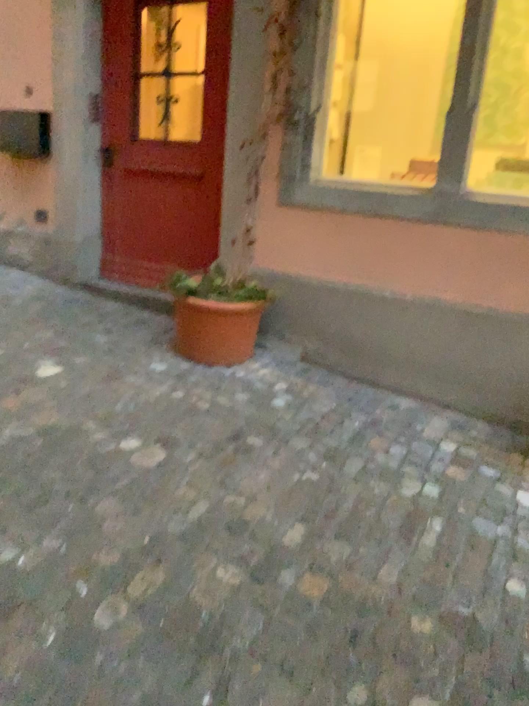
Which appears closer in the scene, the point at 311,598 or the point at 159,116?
the point at 311,598

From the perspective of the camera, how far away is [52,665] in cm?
134

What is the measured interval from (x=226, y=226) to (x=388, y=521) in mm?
1986

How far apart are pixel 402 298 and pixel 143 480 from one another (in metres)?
1.62

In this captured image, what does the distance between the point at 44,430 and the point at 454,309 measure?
194 centimetres

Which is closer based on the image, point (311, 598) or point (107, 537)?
point (311, 598)

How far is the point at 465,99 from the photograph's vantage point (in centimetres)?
275

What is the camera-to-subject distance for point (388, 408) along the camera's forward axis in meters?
2.92

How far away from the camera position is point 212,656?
142 centimetres

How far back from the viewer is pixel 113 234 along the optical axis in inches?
162

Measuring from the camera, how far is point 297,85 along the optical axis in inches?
120

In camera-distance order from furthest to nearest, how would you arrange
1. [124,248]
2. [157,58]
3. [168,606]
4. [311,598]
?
1. [157,58]
2. [124,248]
3. [311,598]
4. [168,606]

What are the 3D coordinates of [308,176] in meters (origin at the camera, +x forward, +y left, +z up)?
(3.18, -0.24, 0.91)

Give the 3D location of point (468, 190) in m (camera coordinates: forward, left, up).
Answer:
(2.91, -1.01, 0.76)

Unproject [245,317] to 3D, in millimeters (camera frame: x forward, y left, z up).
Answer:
(3062, 95, 146)

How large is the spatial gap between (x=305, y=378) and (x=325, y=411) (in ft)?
1.32

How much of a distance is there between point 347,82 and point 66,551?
326 centimetres

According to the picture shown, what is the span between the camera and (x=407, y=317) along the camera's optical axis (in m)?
2.99

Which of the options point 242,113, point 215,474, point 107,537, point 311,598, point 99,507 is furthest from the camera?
point 242,113

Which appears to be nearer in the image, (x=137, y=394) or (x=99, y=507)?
(x=99, y=507)

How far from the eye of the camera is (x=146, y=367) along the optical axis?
3.00 m

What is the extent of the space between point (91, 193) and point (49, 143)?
0.45 m

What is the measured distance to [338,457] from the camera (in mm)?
2406
